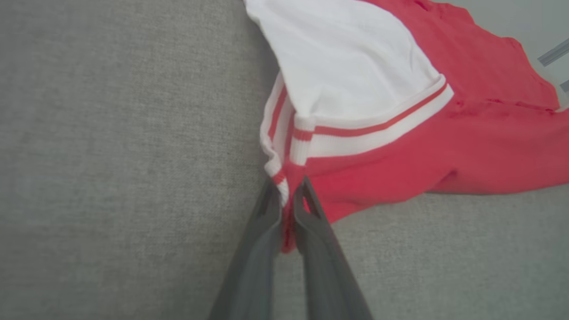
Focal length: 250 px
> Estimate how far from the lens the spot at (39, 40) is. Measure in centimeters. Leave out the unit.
10
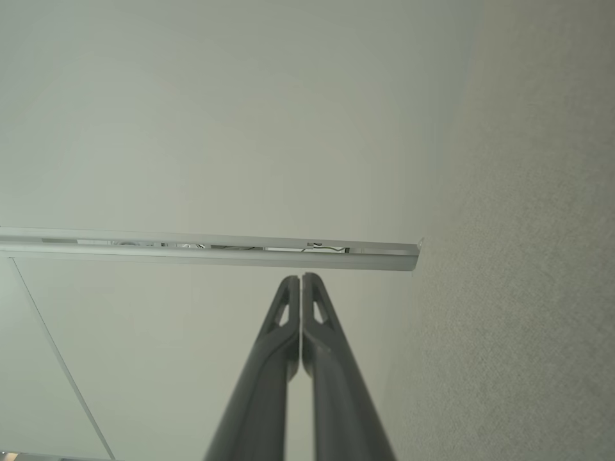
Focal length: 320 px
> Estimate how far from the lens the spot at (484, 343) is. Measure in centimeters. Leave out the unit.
22
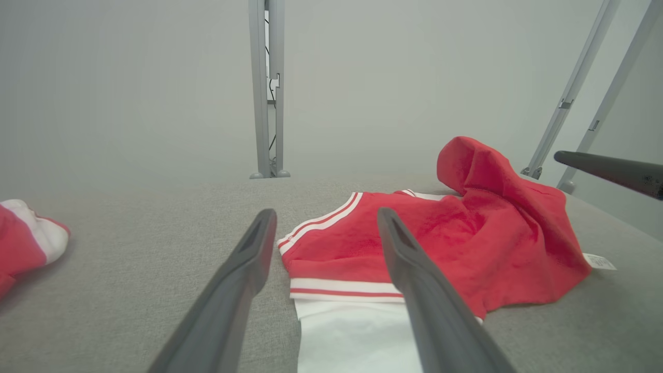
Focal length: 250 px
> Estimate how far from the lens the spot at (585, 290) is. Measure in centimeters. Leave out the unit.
25
